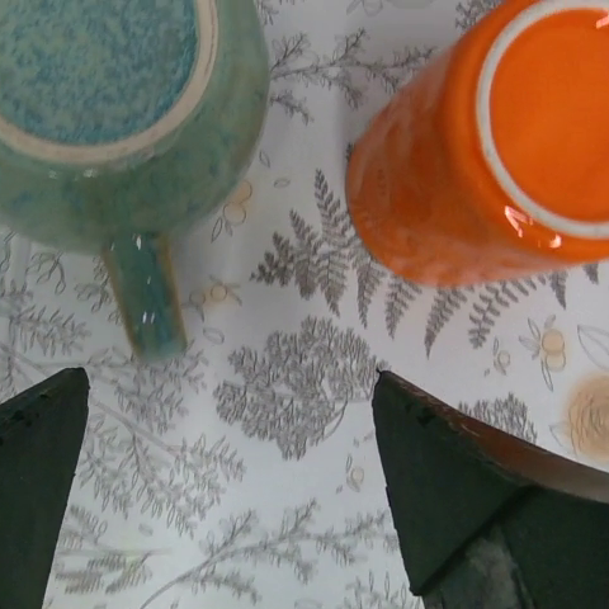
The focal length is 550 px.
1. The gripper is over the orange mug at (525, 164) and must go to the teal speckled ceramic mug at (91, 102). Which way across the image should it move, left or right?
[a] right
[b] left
b
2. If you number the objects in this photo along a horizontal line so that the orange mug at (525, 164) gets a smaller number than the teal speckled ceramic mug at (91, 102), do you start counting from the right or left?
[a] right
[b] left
a
